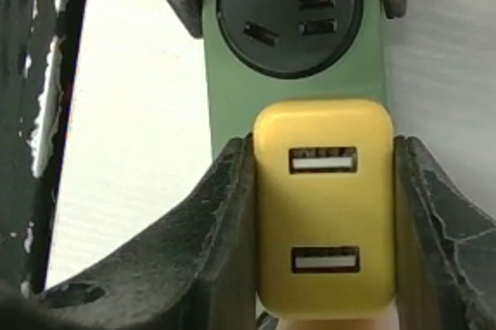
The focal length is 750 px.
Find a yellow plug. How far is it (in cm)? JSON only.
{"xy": [322, 140], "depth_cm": 13.4}
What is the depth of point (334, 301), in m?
0.134
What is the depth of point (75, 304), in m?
0.070
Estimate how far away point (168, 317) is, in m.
0.064
